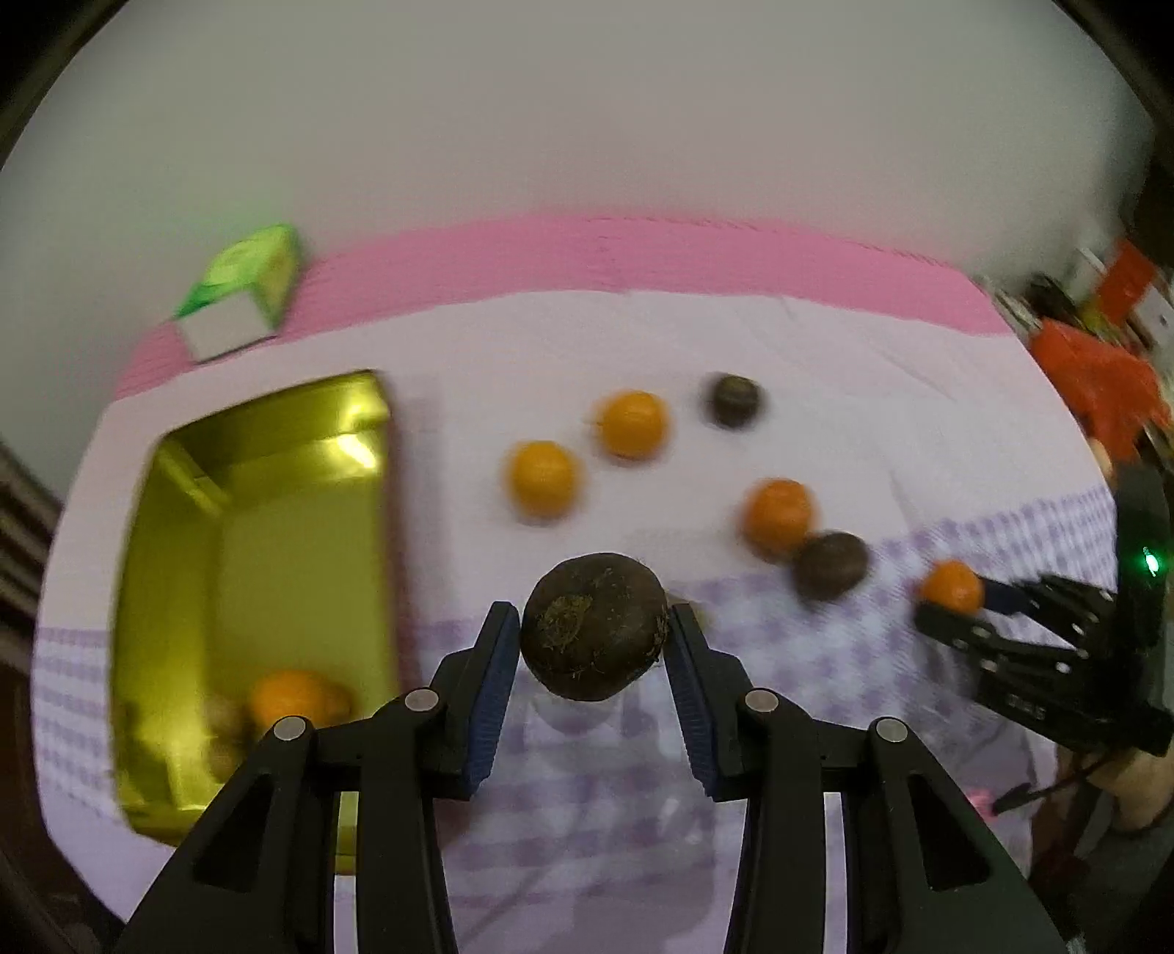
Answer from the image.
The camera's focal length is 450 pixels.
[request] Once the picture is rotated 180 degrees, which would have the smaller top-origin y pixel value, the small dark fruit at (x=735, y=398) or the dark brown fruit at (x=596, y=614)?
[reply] The dark brown fruit.
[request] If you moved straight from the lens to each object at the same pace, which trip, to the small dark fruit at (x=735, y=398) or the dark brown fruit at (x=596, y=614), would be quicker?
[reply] The dark brown fruit.
